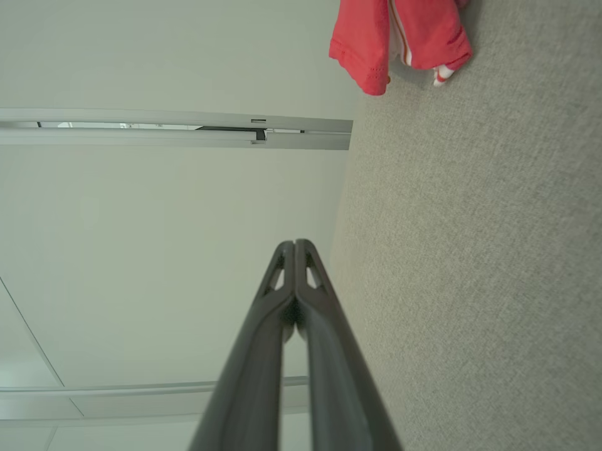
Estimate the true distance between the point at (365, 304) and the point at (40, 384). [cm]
125 cm.
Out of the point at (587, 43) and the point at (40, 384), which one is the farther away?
The point at (40, 384).
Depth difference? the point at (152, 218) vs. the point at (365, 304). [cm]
44 cm.
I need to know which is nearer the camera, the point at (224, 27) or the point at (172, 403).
The point at (224, 27).
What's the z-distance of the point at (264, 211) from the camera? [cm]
83 cm.
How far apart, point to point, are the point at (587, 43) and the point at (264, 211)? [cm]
74 cm.
